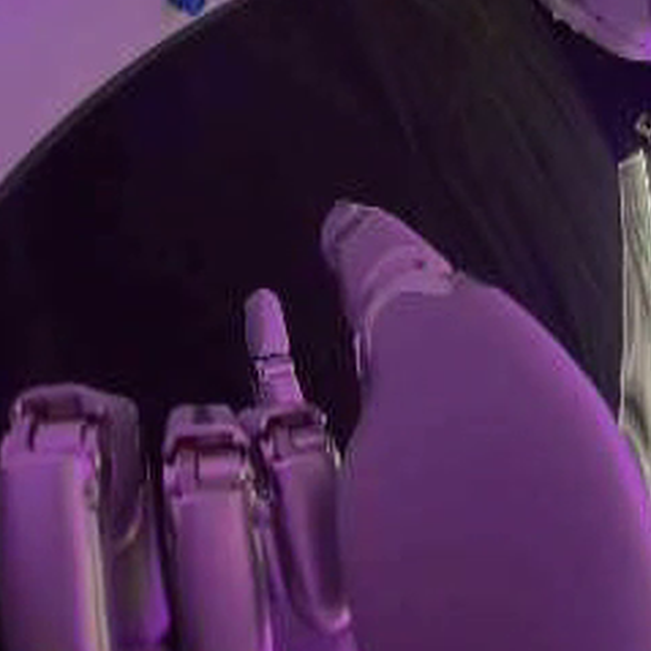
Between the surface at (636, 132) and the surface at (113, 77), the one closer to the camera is the surface at (113, 77).
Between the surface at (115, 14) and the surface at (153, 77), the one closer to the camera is the surface at (115, 14).
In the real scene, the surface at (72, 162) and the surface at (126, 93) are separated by 6 cm, point to point.
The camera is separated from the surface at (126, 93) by 24 cm.
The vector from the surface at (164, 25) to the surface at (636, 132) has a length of 300 cm.
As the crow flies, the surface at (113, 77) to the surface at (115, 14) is 4 cm.
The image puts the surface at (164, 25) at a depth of 22 cm.
